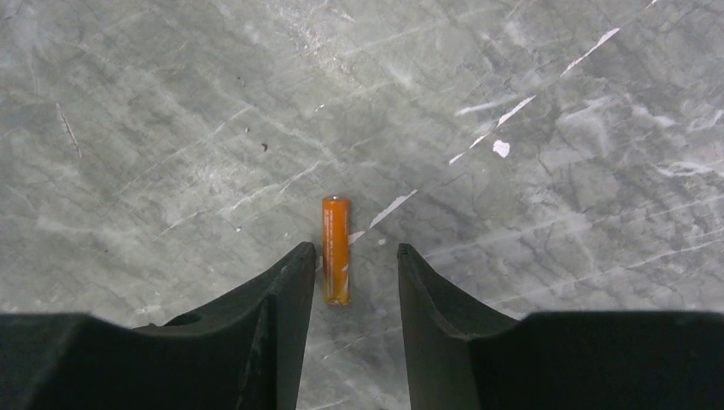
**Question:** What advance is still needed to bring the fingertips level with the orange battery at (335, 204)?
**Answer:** ~1.1 centimetres

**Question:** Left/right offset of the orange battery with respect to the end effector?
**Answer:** 0.7 centimetres to the left

